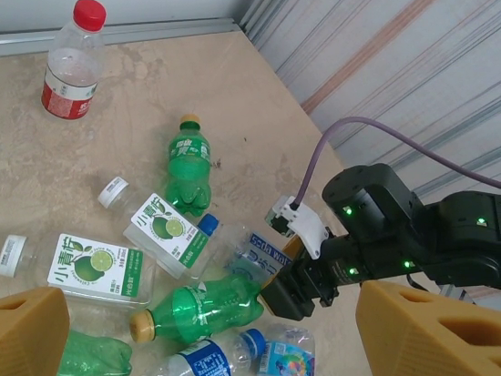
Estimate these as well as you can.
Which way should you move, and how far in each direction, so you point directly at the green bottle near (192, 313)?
Approximately 0.017 m left and 0.235 m down.
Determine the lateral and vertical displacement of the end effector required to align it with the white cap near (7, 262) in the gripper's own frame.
You'd move 0.192 m left and 0.156 m down.
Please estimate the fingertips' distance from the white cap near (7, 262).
It measures 0.314 m.
